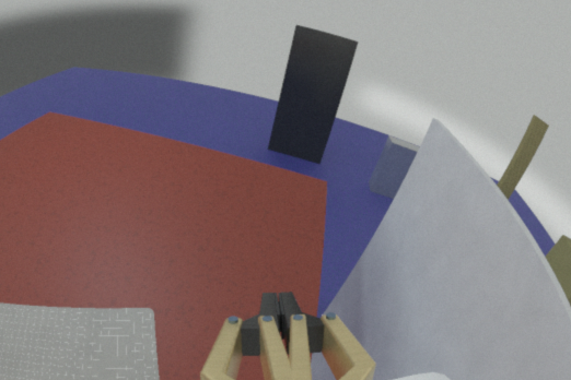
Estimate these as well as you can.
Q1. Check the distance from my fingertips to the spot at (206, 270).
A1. About 37.4 cm.

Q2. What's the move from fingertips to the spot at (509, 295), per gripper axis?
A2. Estimate: 33.1 cm right, 8.5 cm down and 10.5 cm forward.

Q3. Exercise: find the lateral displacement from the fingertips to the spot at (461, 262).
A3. It's 34.8 cm right.

